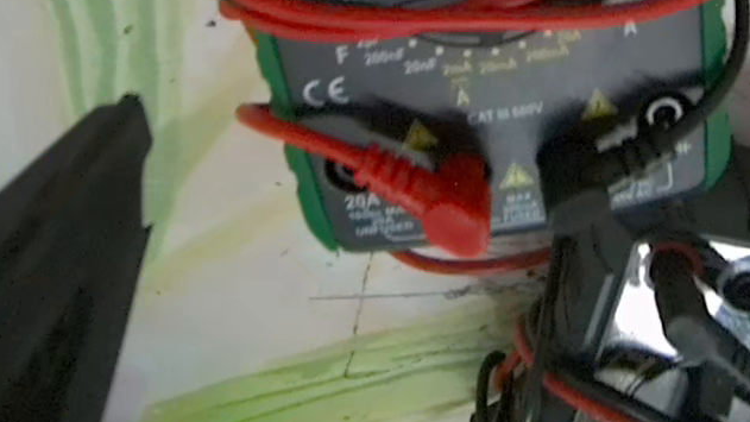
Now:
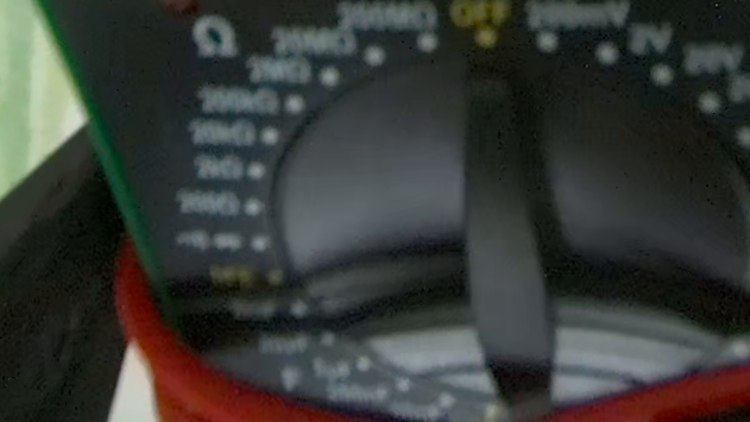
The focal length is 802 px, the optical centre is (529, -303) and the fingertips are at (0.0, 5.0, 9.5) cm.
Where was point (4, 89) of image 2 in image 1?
[136, 34]
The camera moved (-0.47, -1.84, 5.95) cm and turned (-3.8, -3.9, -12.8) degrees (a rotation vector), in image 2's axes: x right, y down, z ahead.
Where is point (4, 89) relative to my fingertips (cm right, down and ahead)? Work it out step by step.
Match in image 1: (136, 34)
Lens distortion: small
Corrected for the turn = (136, 34) rotated by (3.8, 3.9, 12.8) degrees = (154, -120)
Parallax in y = -120 − 89 = -209 px
Pixels from centre = -120 − (-303) = 183 px
Depth = (focal length × move down − pixels from centre × move ahead) / parallax = (802 × (-1.84) − 183 × 5.95) / (-209) = (-1475.68 − 1088.85) / (-209) = -2564.53 / (-209) = 12.3 cm
Right of the camera ≈ -8.1 cm
Down from the camera ≈ 5.6 cm
Offset = (right, down, depth) − fingertips = (-8.1, 5.6, 12.3) − (0.0, 5.0, 9.5) = (-8.1, 0.6, 2.8) cm
If I closed now, would that point be between the fingertips? no
